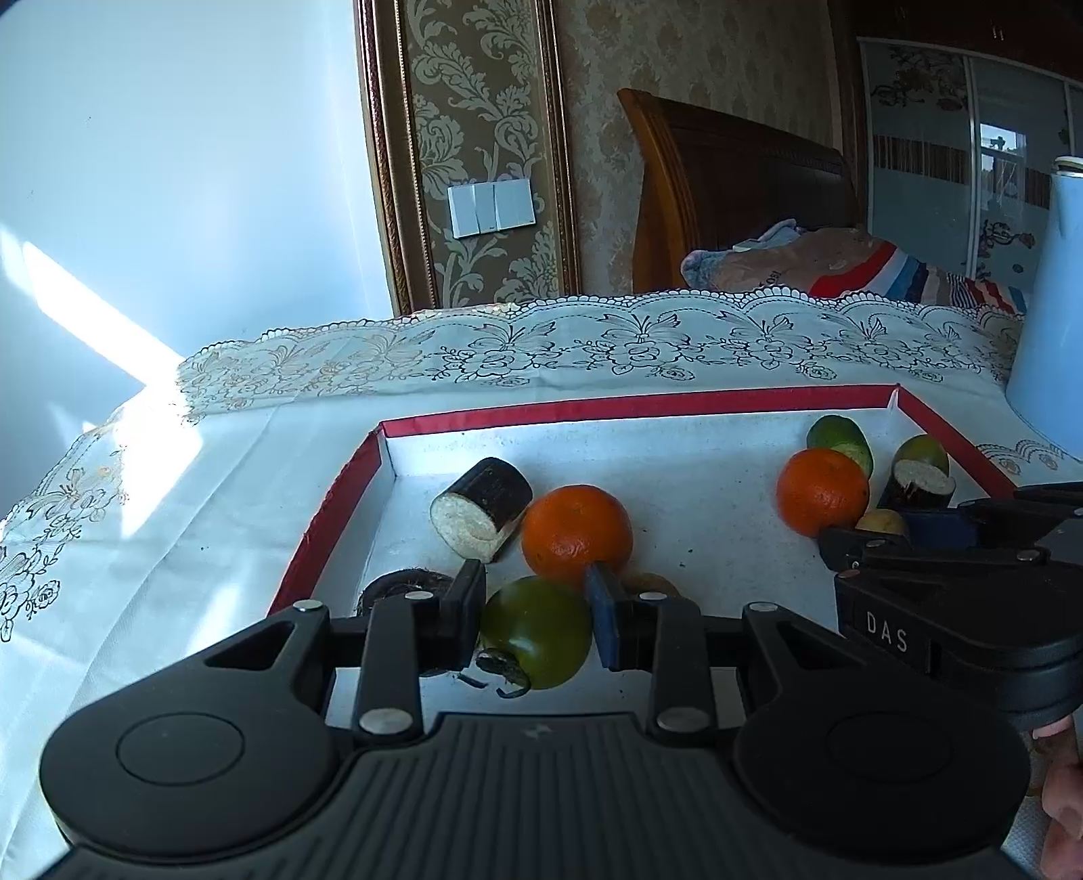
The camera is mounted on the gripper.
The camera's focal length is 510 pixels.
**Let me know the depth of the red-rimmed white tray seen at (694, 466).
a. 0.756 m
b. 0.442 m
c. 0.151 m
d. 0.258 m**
d

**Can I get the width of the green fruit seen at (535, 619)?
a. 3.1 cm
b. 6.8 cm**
a

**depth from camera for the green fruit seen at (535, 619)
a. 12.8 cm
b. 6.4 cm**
a

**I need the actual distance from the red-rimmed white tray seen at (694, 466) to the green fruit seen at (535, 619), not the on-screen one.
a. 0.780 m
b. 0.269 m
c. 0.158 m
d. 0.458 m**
c

